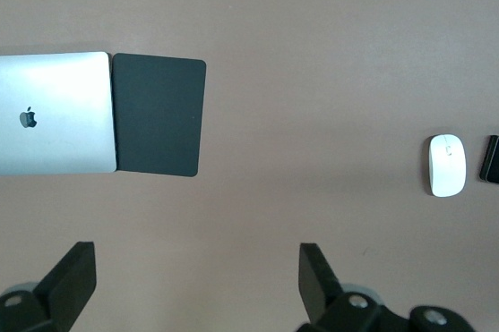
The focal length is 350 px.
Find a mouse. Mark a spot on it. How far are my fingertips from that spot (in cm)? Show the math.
Where the fingertips would meet: at (196, 261), depth ≈ 16.4 cm
Mouse: at (447, 166), depth ≈ 59.5 cm
Forward = object depth − fingertip depth = 59.5 − 16.4 = 43.1 cm
Right of the fingertips ≈ 40.6 cm
Down from the fingertips ≈ 0.0 cm
Total distance = √(forward² + right² + down²) = √(43.1² + 40.6² + 0.0²) = 59.2 cm
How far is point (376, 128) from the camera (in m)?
0.616
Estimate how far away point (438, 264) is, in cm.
64.6
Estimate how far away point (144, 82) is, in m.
0.608
